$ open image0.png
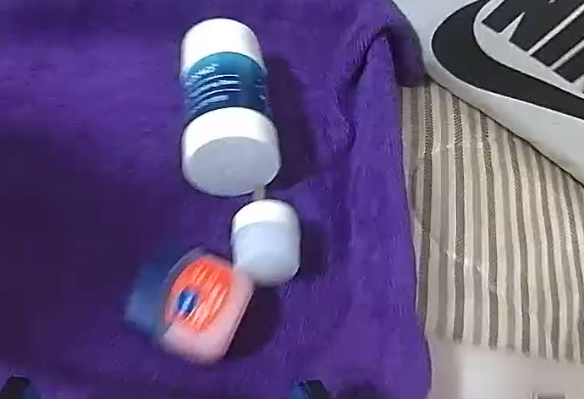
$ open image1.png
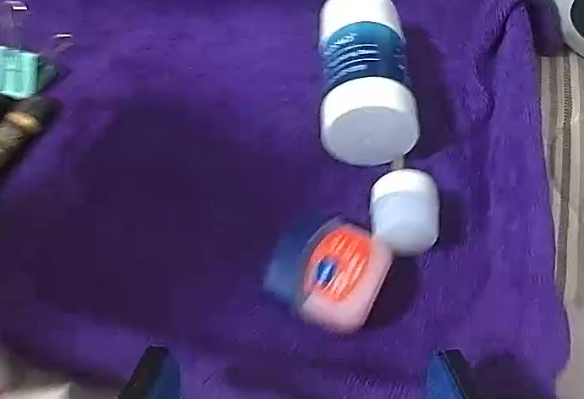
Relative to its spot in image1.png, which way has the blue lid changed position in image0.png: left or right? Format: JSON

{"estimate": "left"}

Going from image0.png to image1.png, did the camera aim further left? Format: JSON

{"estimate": "yes"}

